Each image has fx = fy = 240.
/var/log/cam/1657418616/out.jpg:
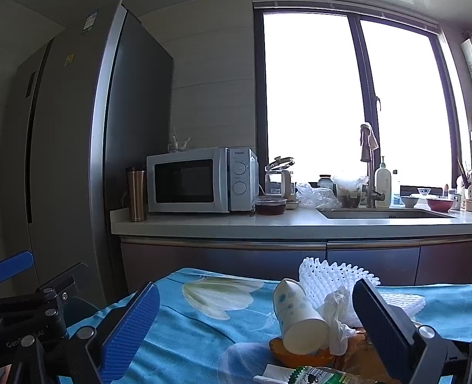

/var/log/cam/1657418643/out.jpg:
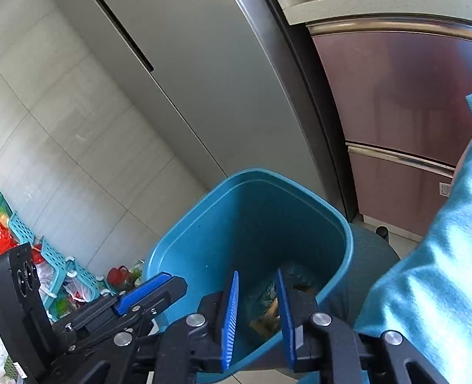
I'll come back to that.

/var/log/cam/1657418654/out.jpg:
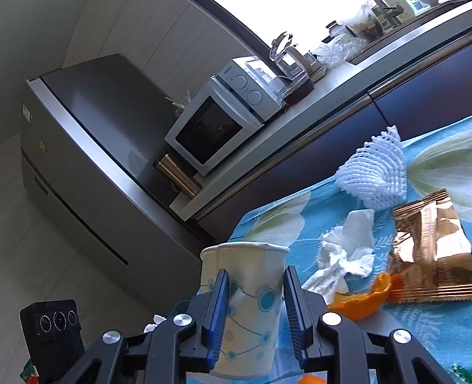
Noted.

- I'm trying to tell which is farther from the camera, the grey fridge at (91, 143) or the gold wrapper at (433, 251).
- The grey fridge.
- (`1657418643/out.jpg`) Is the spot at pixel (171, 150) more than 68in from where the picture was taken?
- No.
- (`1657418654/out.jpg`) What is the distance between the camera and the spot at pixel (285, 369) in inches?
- 6.5in.
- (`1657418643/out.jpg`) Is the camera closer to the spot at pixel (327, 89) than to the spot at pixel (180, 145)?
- Yes.
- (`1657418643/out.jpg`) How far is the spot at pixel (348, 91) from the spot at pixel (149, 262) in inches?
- 19.6in.
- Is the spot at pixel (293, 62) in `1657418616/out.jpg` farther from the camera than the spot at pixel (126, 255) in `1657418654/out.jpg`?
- Yes.
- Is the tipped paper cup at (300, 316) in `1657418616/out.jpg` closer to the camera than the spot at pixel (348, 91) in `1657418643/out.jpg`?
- Yes.
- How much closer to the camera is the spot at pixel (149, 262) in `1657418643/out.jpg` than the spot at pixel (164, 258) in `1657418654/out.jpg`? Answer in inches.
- 26.8in.
